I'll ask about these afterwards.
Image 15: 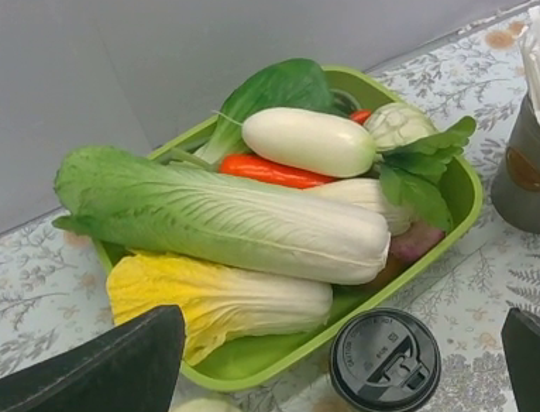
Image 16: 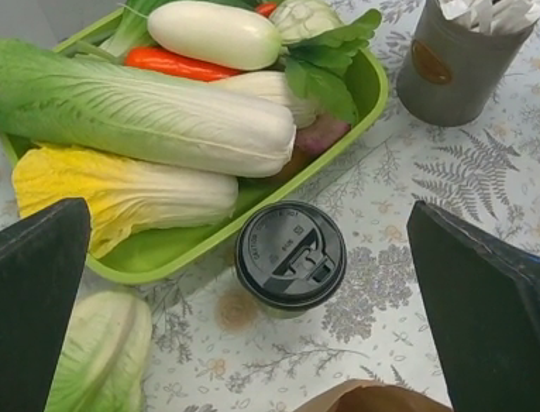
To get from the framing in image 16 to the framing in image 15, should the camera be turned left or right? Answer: left
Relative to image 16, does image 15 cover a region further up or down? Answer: up
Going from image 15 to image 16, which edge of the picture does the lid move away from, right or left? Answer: right
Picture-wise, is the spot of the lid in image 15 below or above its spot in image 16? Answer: below
